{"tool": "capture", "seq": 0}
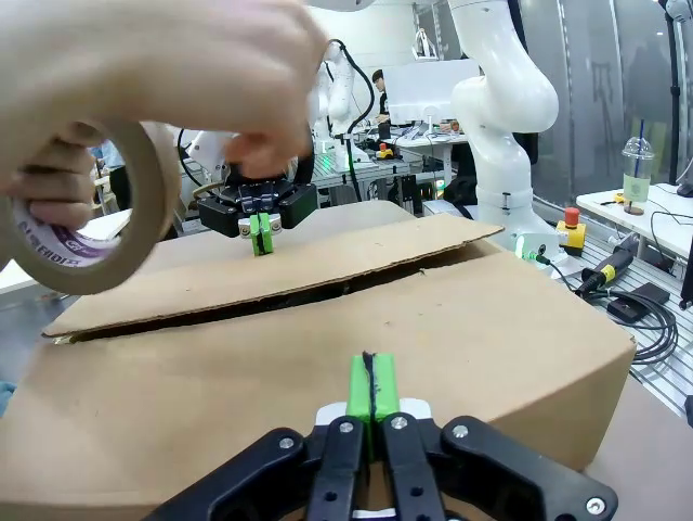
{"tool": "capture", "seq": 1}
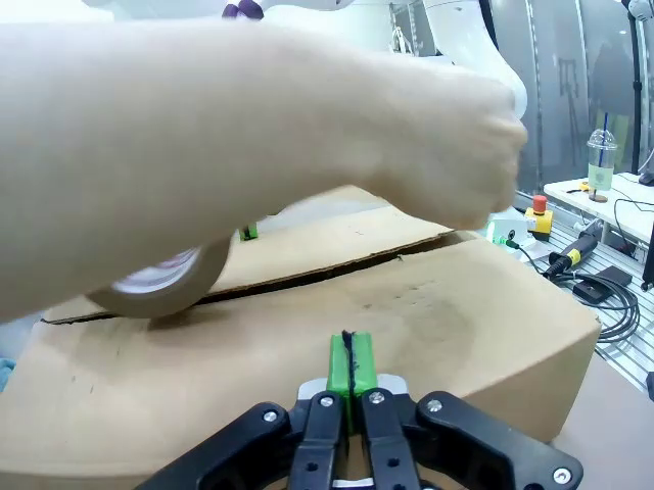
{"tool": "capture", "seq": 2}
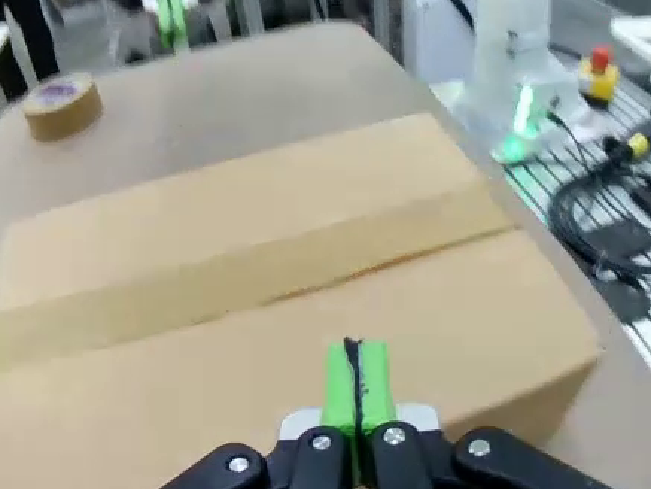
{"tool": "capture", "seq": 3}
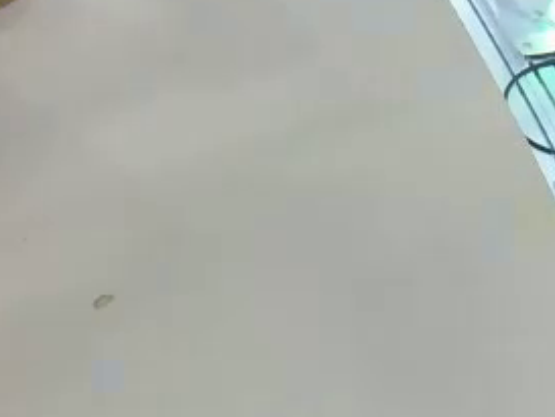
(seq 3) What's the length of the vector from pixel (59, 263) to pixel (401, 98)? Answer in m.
roughly 0.32 m
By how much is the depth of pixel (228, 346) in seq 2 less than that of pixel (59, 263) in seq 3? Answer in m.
0.27 m
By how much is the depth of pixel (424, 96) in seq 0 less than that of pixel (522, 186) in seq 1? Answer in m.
1.35 m
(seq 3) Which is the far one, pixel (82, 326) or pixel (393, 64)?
pixel (393, 64)
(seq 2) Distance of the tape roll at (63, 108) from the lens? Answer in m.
roughly 0.63 m
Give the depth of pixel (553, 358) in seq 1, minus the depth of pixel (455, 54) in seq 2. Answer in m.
-1.97 m
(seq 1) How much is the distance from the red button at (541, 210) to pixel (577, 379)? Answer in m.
roughly 0.74 m
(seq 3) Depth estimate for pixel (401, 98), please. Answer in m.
roughly 0.62 m
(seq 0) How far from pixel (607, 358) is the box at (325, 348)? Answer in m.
roughly 0.15 m
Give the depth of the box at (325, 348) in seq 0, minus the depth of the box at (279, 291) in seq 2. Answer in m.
-0.11 m
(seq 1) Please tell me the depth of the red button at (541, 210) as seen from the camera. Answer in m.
roughly 0.79 m
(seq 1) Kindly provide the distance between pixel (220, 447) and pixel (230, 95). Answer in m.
roughly 0.10 m
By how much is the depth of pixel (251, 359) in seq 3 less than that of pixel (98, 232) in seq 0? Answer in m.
0.54 m
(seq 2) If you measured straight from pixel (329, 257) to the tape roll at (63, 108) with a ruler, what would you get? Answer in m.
roughly 0.49 m
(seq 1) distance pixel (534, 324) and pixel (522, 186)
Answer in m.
roughly 3.97 m
